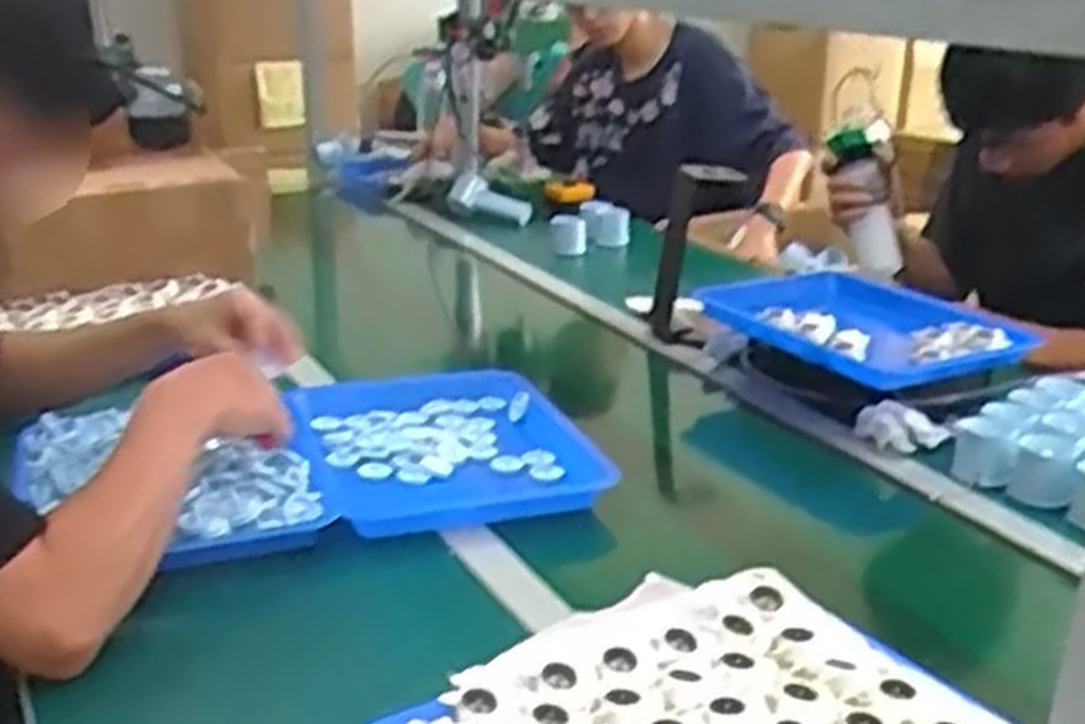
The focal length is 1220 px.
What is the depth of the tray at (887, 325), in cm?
142.6
